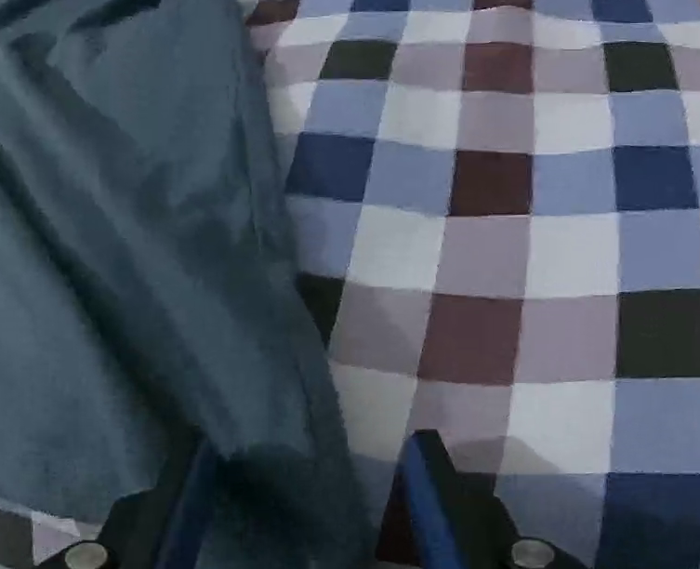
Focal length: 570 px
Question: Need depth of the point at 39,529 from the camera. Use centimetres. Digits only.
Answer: 14.5

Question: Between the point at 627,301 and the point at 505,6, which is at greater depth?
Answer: point at 505,6

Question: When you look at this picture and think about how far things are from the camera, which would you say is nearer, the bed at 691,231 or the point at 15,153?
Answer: bed at 691,231

